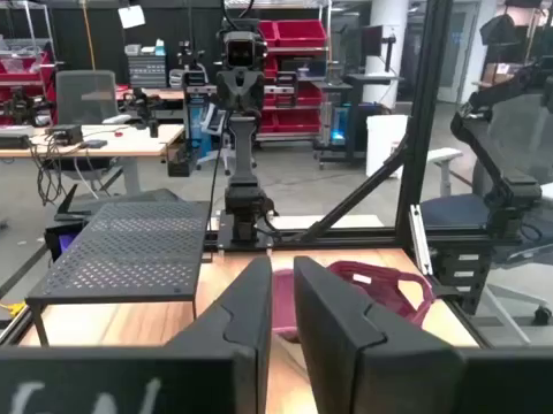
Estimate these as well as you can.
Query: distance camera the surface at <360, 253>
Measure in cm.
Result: Approximately 85.6 cm.
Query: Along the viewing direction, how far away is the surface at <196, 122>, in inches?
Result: 152.9 in, roughly.
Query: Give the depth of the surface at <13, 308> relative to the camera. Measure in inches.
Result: Roughly 73.4 in from the viewpoint.
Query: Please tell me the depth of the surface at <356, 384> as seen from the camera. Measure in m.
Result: 0.062 m from the camera.
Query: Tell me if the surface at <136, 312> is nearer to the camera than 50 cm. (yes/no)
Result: no
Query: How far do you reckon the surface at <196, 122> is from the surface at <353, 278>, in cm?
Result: Estimated: 351.8 cm.
